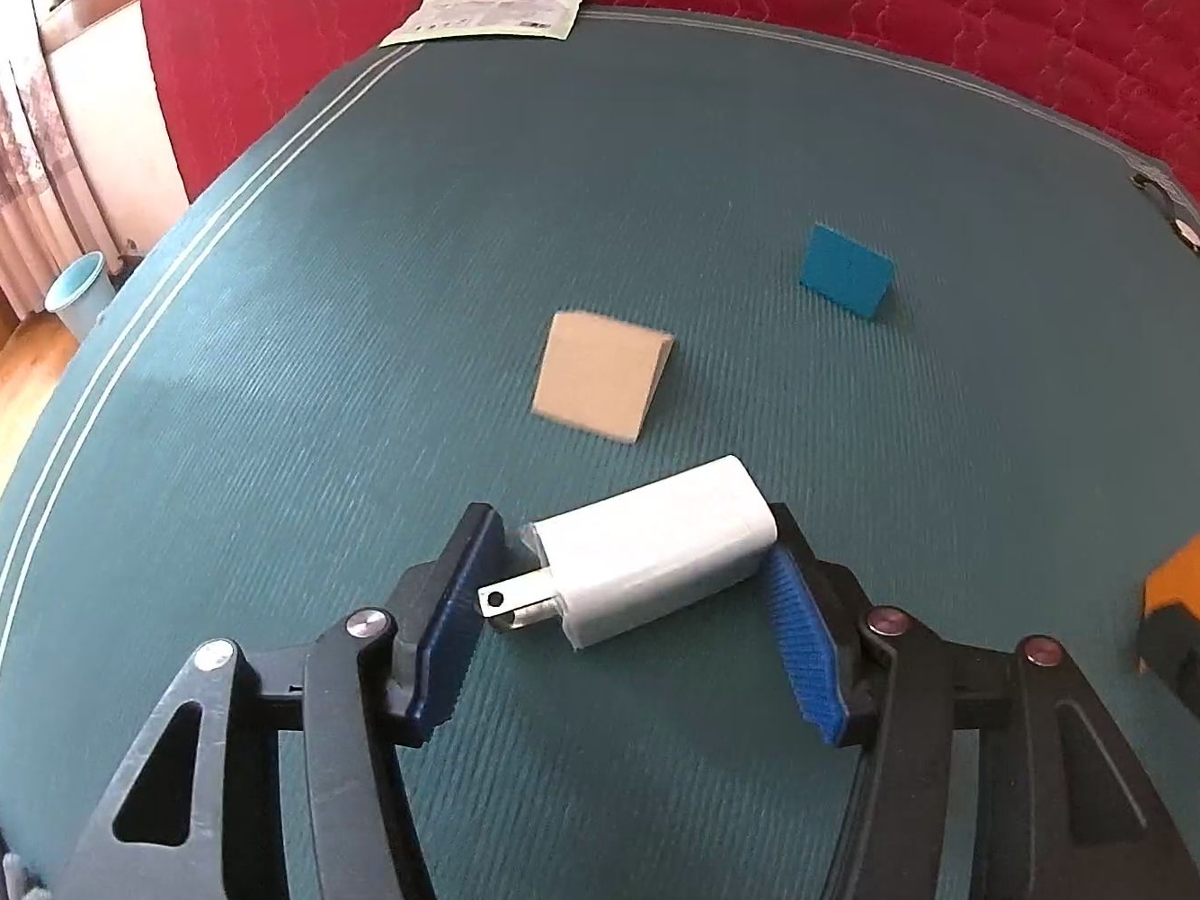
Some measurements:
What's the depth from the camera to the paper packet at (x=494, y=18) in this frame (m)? Somewhere near 0.343 meters.
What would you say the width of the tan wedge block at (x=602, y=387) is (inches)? Probably around 1.2 inches.
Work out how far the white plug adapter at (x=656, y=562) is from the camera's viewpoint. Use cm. Depth: 9.0 centimeters.
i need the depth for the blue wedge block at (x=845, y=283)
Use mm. Around 172 millimeters.
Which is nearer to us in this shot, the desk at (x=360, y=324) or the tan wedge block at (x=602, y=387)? The closer one is the tan wedge block.
